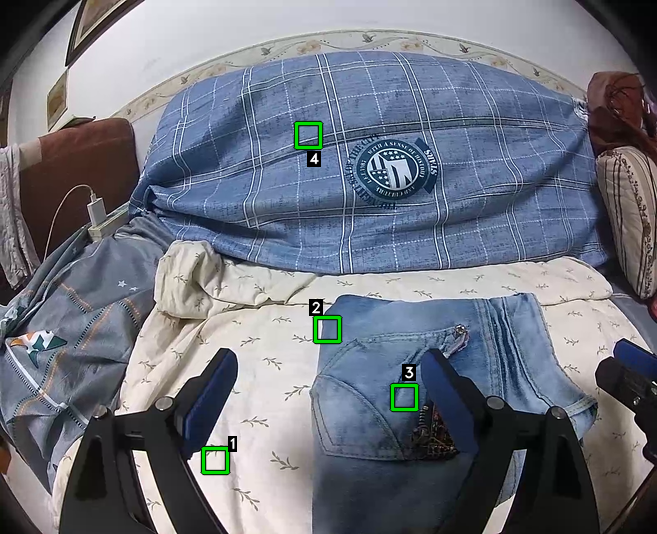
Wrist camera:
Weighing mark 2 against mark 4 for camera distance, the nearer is mark 2.
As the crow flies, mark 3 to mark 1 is 166 millimetres.
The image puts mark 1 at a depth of 162 millimetres.
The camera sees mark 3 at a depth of 148 millimetres.
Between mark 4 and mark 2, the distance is 337 millimetres.
